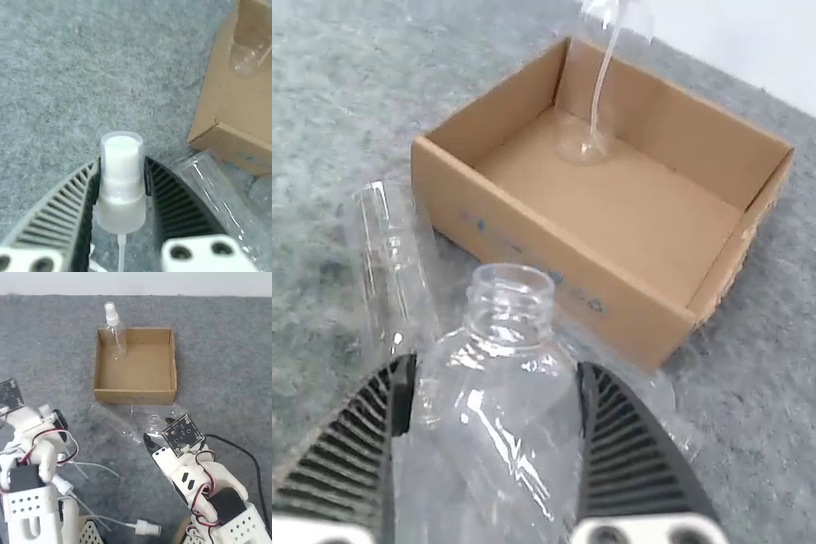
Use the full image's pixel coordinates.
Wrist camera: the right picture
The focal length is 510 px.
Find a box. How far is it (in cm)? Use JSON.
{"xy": [533, 243], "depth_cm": 28.3}
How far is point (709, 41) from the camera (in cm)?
50.8
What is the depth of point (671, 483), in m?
0.087
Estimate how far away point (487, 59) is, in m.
0.487
